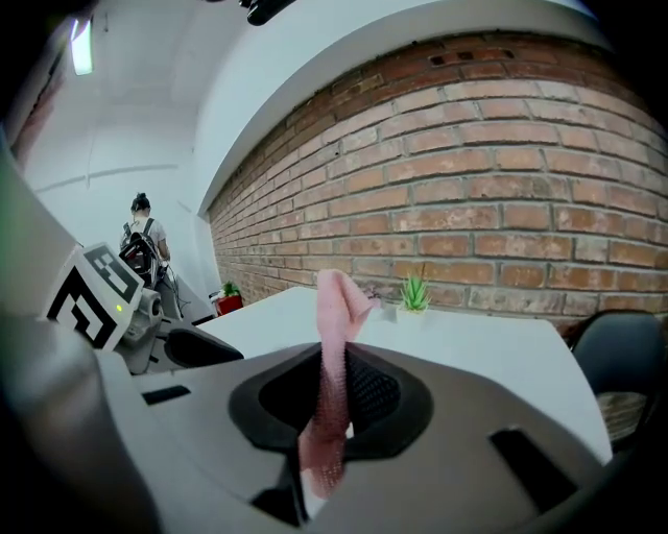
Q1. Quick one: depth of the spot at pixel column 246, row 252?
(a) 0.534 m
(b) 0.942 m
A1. (b)

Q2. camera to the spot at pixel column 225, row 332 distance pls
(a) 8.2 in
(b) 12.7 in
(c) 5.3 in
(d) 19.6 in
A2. (b)

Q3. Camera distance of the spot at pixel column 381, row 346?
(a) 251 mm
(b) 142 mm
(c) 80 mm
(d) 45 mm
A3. (a)

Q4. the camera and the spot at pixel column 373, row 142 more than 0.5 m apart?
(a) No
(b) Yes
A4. (a)

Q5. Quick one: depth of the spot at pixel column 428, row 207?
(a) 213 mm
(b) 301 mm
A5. (b)

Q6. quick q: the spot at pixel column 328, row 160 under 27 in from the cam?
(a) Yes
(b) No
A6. (a)

